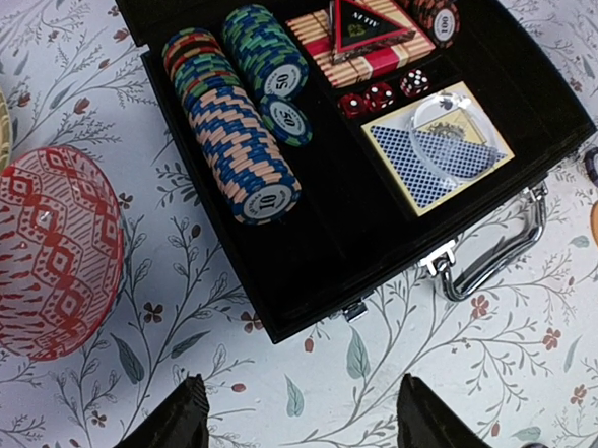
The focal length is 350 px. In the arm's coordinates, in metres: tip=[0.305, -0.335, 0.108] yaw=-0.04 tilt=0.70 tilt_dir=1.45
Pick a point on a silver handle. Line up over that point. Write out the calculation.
Silver handle: at (492, 262)
Going straight down, the gripper lands at: (292, 352)
Error right in the picture ~ 0.135 m
Error up in the picture ~ 0.050 m
Picture right, in the arm's axes = (cos(yaw), sin(yaw)) = (cos(-0.04), sin(-0.04)) = (0.999, -0.040)
Picture up, in the arm's axes = (-sin(yaw), cos(yaw)) = (0.040, 0.999)
Move = error right * picture right + error up * picture up = 0.135 * (0.999, -0.040) + 0.050 * (0.040, 0.999) = (0.137, 0.045) m
New position = tip + move = (0.305, -0.335) + (0.137, 0.045) = (0.442, -0.290) m
Distance to move = sqrt(0.137**2 + 0.045**2) = 0.144 m
Lined up before the move (within 0.02 m)? 0.144 >= 0.02, so no
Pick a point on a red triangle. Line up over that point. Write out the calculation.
Red triangle: at (396, 30)
Going straight down, the gripper lands at: (292, 352)
Error right in the picture ~ 0.070 m
Error up in the picture ~ 0.206 m
Picture right, in the arm's axes = (cos(yaw), sin(yaw)) = (cos(-0.04), sin(-0.04)) = (0.999, -0.040)
Picture up, in the arm's axes = (-sin(yaw), cos(yaw)) = (0.040, 0.999)
Move = error right * picture right + error up * picture up = 0.070 * (0.999, -0.040) + 0.206 * (0.040, 0.999) = (0.078, 0.203) m
New position = tip + move = (0.305, -0.335) + (0.078, 0.203) = (0.383, -0.132) m
Distance to move = sqrt(0.078**2 + 0.203**2) = 0.217 m
Lined up before the move (within 0.02 m)? 0.217 >= 0.02, so no
